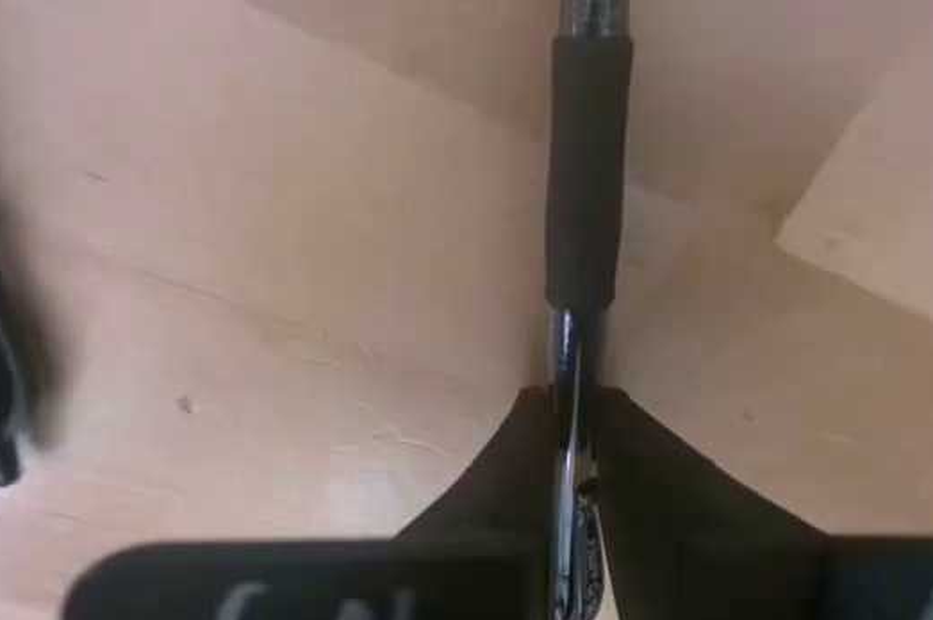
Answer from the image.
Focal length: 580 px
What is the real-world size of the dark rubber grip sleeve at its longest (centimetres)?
4
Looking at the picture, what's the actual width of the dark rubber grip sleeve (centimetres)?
1
